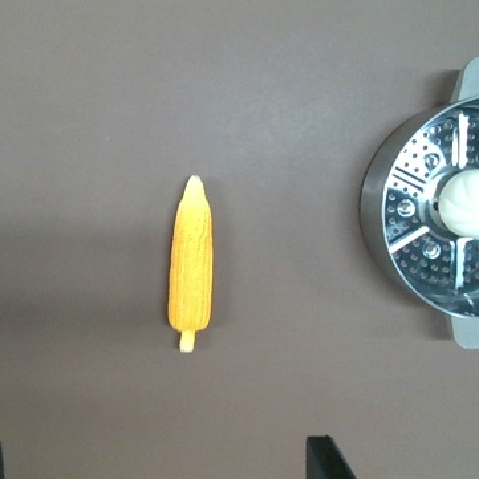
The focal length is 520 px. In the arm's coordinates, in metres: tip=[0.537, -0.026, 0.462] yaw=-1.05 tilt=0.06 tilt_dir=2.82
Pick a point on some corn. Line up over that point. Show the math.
Corn: at (191, 266)
Spot straight below the gripper: (194, 253)
Offset right in the picture ≈ -0.003 m
Offset up in the picture ≈ -0.014 m
Picture right, in the arm's axes = (cos(yaw), sin(yaw)) = (cos(-1.05), sin(-1.05)) = (0.498, -0.867)
Picture up, in the arm's axes = (-sin(yaw), cos(yaw)) = (0.867, 0.498)
Move = offset right * picture right + offset up * picture up = -0.003 * (0.498, -0.867) + (-0.014) * (0.867, 0.498) = (-0.014, -0.004) m
Target = tip + move = (0.537, -0.026) + (-0.014, -0.004) = (0.523, -0.030) m
Distance to move = sqrt((-0.014)^2 + (-0.004)^2) = 0.015 m
Lined up already (within 0.02 m)? 0.015 < 0.02, so yes
